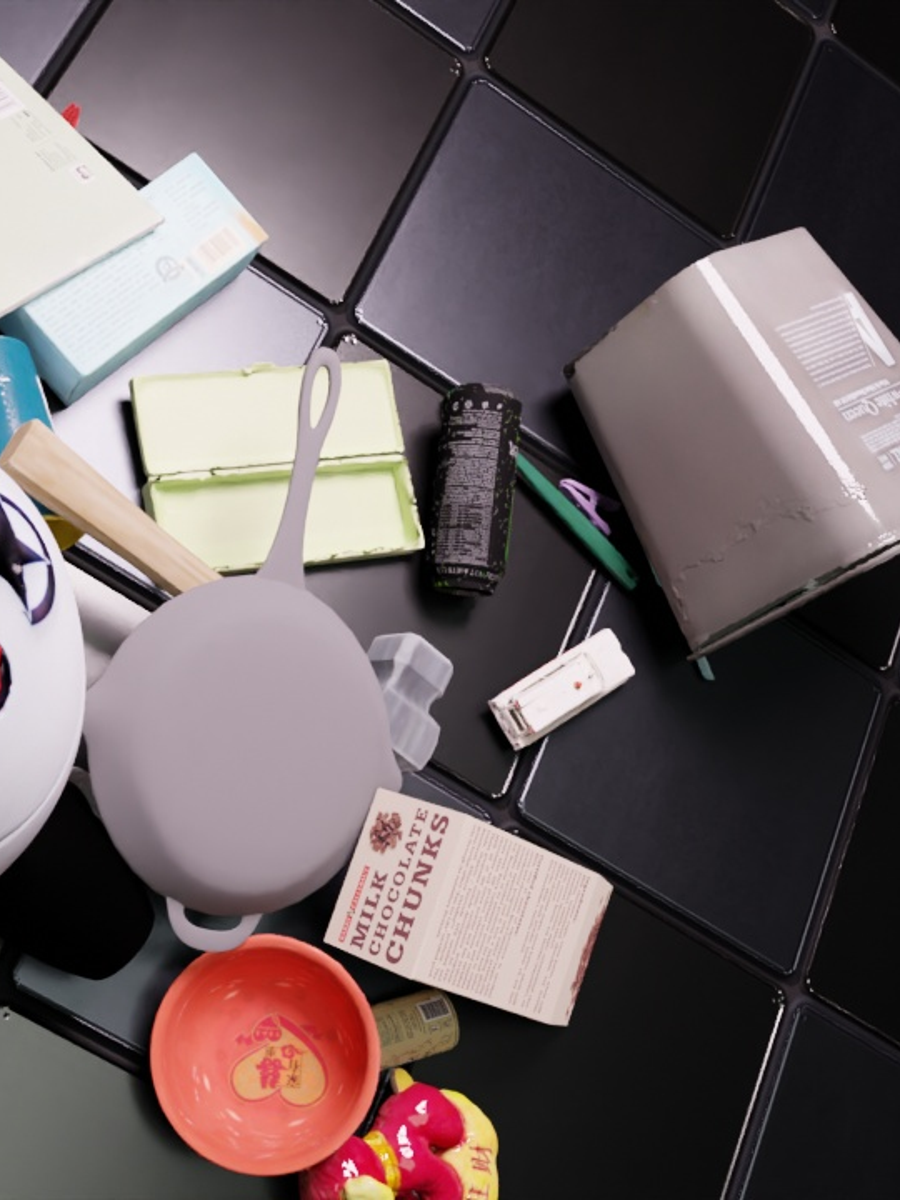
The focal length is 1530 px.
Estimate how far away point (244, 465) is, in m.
0.981
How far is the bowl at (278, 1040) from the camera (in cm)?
87.7
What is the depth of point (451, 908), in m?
0.892
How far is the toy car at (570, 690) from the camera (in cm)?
102.4
